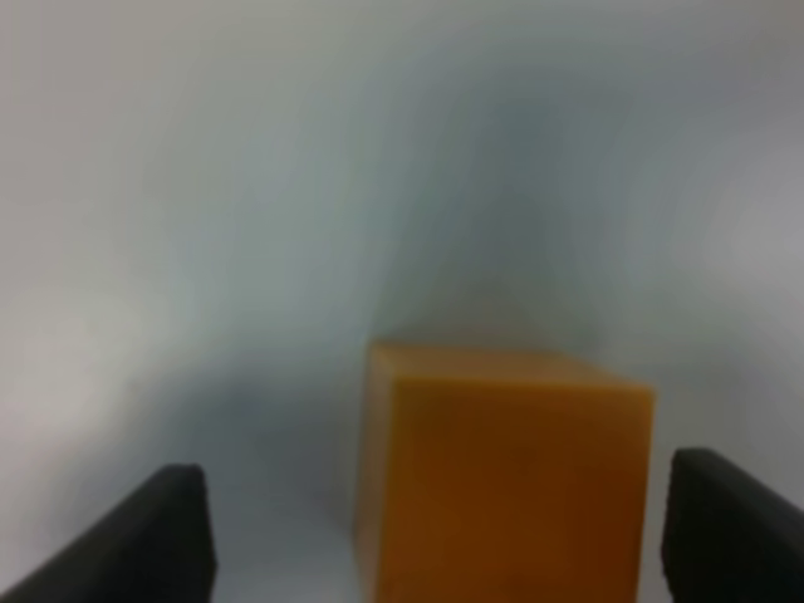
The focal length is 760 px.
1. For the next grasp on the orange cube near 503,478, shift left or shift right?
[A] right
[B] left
[A]
